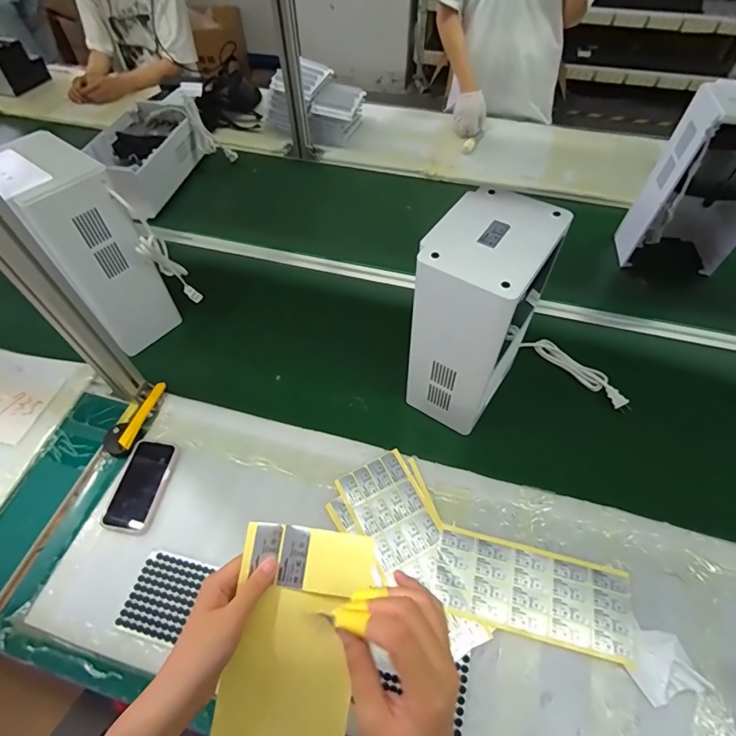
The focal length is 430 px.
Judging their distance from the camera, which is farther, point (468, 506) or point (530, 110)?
point (530, 110)

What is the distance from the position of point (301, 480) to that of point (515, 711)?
1.405 feet

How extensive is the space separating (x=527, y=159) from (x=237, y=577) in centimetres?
140.6

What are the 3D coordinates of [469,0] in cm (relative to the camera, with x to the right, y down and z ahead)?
(29.1, -104.8, 123.2)

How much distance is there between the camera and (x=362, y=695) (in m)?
0.268

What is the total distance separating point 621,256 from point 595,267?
0.068 m

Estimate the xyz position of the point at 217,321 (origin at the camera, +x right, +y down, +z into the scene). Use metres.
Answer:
(-0.326, -0.100, 0.934)

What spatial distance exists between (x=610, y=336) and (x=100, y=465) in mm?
974

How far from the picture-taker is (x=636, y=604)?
61.5 centimetres

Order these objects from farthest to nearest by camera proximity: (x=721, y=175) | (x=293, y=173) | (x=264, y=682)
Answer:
(x=293, y=173)
(x=721, y=175)
(x=264, y=682)

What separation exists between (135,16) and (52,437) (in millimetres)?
1654

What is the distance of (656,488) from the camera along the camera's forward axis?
74.1 cm

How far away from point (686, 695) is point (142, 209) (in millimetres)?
1395

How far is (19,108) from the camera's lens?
5.089 feet

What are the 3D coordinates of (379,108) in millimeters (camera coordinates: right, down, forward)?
(40, -884, 1470)

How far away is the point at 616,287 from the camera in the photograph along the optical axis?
103.3cm

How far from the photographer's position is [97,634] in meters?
0.606

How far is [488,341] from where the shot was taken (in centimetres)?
56.7

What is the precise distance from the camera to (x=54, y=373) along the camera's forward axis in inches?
33.03

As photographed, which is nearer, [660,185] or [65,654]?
[65,654]

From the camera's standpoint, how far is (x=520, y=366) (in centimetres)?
87.6

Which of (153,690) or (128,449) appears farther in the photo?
(128,449)

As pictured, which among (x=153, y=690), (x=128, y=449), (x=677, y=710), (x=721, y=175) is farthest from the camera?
(x=721, y=175)
